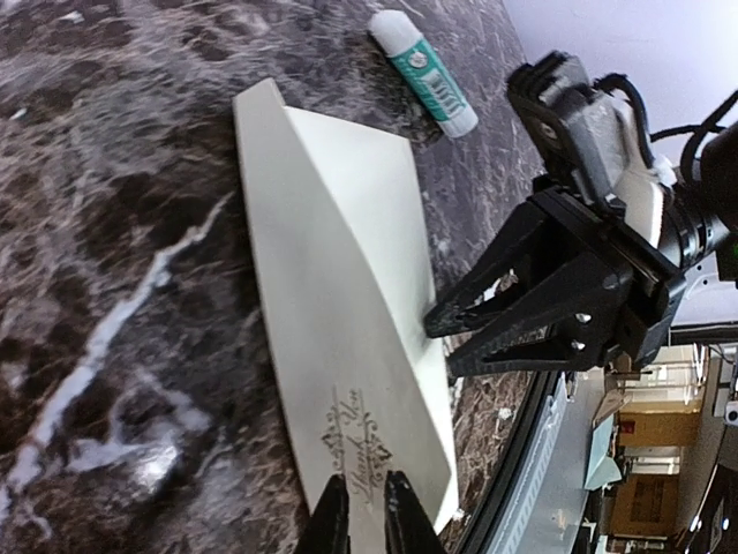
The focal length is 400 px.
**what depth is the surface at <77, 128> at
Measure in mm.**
82

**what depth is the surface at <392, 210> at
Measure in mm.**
182

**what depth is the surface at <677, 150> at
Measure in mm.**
466

